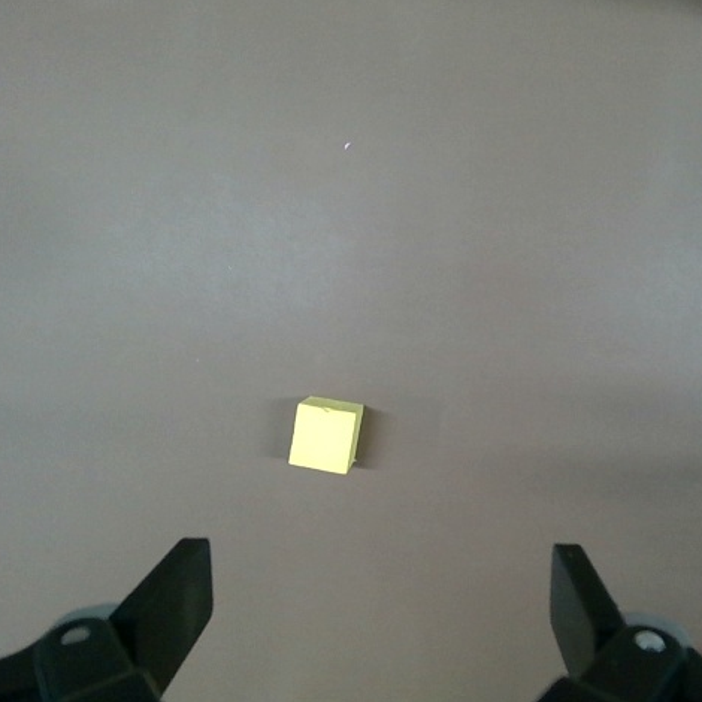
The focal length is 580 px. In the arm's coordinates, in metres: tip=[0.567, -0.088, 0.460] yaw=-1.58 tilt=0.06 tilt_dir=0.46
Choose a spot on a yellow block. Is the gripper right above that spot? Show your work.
Yellow block: pixel (326, 423)
Where the gripper would land: (421, 398)
Gap right in the image ≈ -0.094 m
Gap up in the image ≈ -0.018 m
Image right, in the arm's axes = (cos(yaw), sin(yaw)) = (cos(-1.58), sin(-1.58)) = (-0.009, -1.000)
Image up, in the arm's axes = (-sin(yaw), cos(yaw)) = (1.000, -0.009)
Move = gap right × image right + gap up × image up = -0.094 × (-0.009, -1.000) + (-0.018) × (1.000, -0.009) = (-0.017, 0.094) m
New position = tip + move = (0.567, -0.088) + (-0.017, 0.094) = (0.550, 0.006) m
Distance to move = √((-0.017)² + 0.094²) = 0.096 m
Lined up (within 0.02 m)? 0.096 ≥ 0.02, so no
